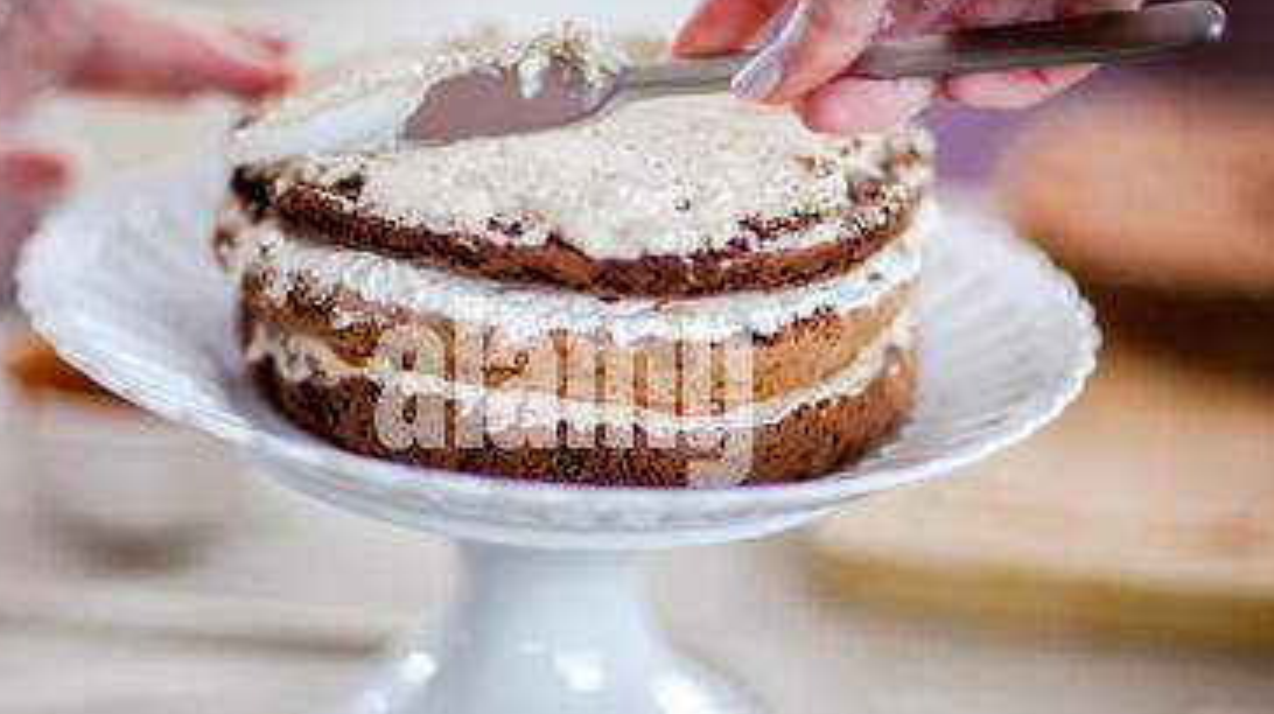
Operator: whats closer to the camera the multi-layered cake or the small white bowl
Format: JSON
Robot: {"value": "multi-layered cake"}
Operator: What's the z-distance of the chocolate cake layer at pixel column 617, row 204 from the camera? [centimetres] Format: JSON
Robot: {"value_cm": 63.7}
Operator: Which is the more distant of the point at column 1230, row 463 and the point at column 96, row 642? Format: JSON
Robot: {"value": "point at column 1230, row 463"}
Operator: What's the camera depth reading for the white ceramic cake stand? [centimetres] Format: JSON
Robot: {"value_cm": 73.1}
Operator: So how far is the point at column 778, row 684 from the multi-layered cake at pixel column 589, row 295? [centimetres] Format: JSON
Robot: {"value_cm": 23.9}
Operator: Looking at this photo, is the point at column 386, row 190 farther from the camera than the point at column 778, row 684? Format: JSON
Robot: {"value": false}
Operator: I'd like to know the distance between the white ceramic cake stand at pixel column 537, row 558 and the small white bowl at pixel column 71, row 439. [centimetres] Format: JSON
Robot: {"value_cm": 19.6}
